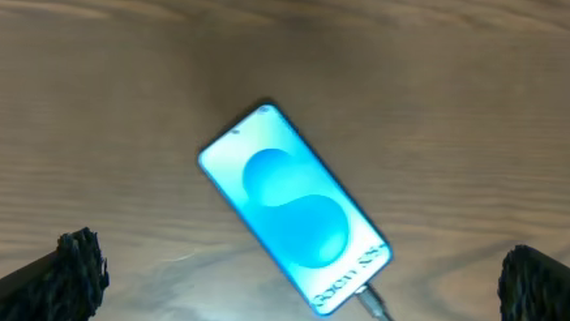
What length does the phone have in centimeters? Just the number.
15.8
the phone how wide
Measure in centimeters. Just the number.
7.3
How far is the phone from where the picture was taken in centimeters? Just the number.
32.4
